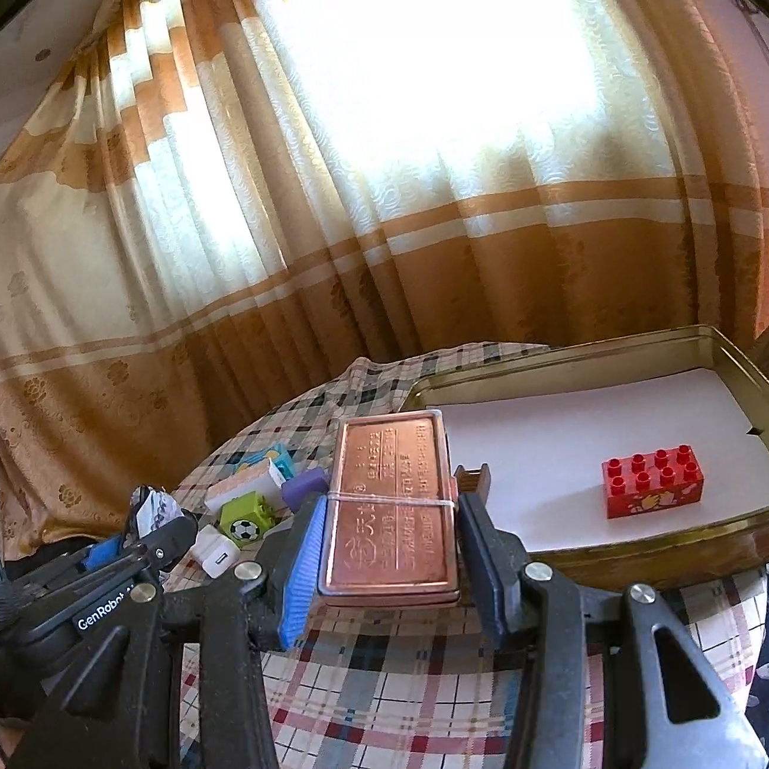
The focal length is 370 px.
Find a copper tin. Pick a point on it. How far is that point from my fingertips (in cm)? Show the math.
Where the fingertips would meet: pixel (393, 508), depth ≈ 12.9 cm
Copper tin: pixel (387, 553), depth ≈ 10.2 cm
Forward = object depth - fingertip depth = 10.2 - 12.9 = -2.7 cm
Right of the fingertips ≈ -0.2 cm
Down from the fingertips ≈ 0.6 cm
Distance = √(forward² + right² + down²) = √((-2.7)² + (-0.2)² + 0.6²) = 2.8 cm
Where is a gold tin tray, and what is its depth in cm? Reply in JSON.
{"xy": [686, 556], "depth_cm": 11.5}
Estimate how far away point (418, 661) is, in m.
0.164
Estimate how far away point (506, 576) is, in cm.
7.4
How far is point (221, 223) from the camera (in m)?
0.852
